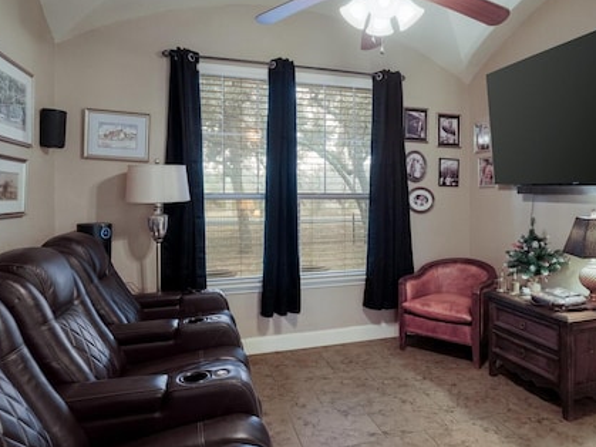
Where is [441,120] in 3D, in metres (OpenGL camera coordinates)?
(1.38, 0.99, -3.99)

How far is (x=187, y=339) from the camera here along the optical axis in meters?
2.51

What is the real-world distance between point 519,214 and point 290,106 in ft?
6.88

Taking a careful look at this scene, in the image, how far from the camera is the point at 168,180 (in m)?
3.10

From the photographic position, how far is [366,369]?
3.34 m

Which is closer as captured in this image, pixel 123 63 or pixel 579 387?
pixel 579 387

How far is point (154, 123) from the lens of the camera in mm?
3477

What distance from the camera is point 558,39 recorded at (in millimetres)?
2932

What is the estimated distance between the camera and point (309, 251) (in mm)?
3901

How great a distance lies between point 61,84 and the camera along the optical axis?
330 cm

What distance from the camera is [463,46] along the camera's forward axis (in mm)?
3603

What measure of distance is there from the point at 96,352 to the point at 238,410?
0.75 m

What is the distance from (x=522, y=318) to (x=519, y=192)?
107 cm

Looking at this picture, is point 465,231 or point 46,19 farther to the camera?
point 465,231

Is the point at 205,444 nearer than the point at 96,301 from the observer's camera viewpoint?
Yes

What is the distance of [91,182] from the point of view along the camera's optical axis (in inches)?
134

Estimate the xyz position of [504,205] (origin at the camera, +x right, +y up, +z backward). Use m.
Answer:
(1.80, 0.16, -3.61)

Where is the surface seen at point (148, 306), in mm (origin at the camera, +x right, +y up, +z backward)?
(-991, -552, -3105)

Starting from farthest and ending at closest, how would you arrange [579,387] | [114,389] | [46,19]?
[46,19] > [579,387] > [114,389]

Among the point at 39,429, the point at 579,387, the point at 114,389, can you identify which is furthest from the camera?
the point at 579,387

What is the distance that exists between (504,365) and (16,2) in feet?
12.4

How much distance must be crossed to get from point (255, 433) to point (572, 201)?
266 centimetres

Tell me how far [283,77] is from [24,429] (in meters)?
2.90
